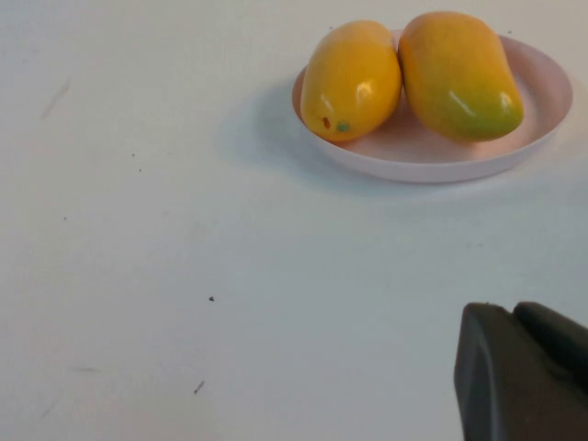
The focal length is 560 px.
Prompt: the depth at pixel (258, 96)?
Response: Close to 43.7 centimeters.

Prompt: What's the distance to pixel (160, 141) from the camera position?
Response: Looks like 39.9 centimeters.

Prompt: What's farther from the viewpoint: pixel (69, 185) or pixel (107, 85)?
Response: Pixel (107, 85), it's more distant.

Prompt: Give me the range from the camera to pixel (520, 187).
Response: About 32.6 centimeters from the camera.

